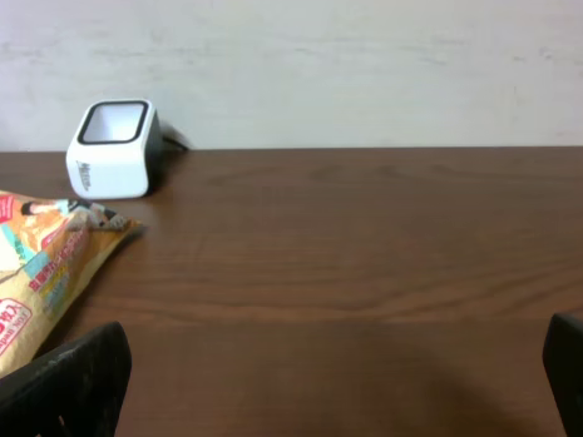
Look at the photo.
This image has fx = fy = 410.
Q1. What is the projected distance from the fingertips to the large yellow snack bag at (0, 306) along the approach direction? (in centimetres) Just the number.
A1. 14.0

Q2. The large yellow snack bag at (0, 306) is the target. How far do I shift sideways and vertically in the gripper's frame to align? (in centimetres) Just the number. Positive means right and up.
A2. -21.7, -9.6

